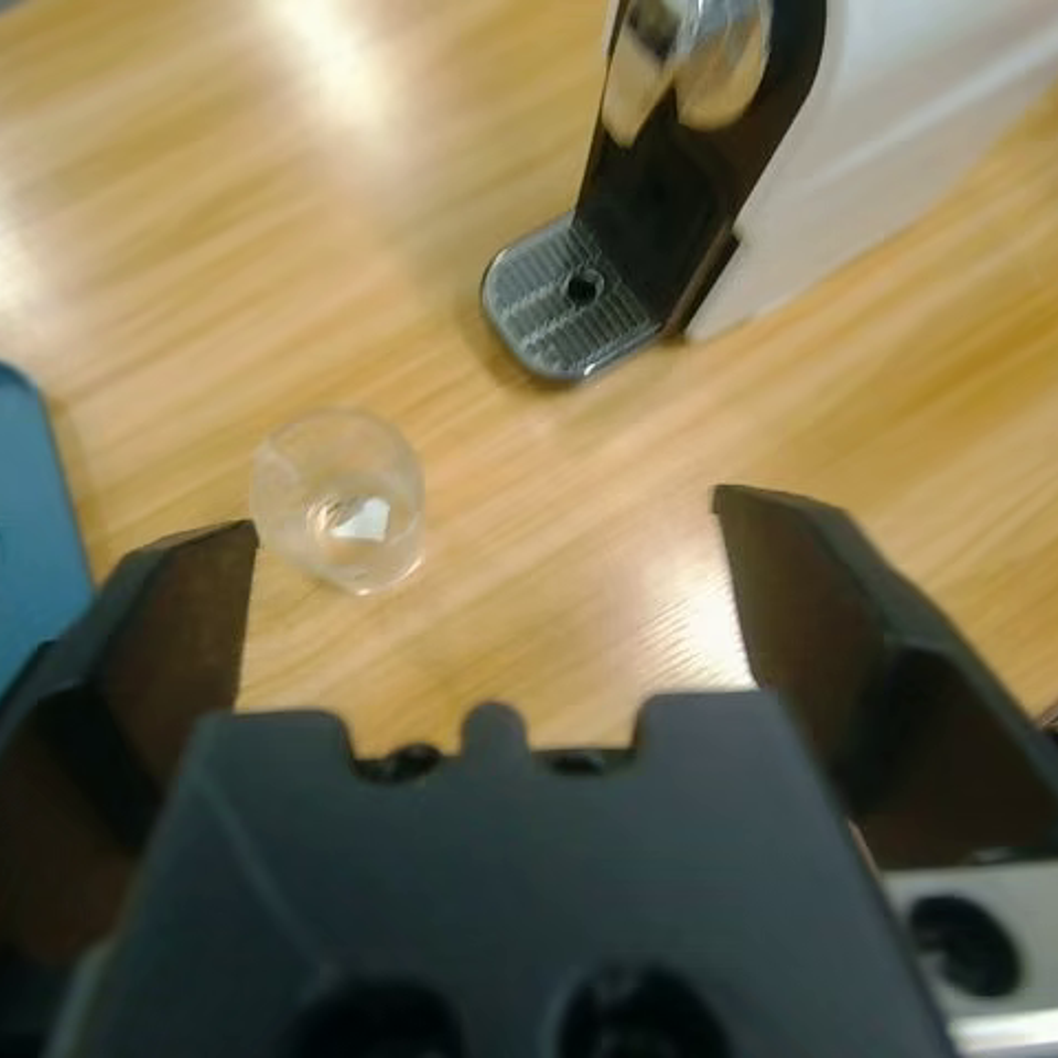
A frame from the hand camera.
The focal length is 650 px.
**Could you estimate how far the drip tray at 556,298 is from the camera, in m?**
0.350 meters

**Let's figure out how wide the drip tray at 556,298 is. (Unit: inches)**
2.9 inches

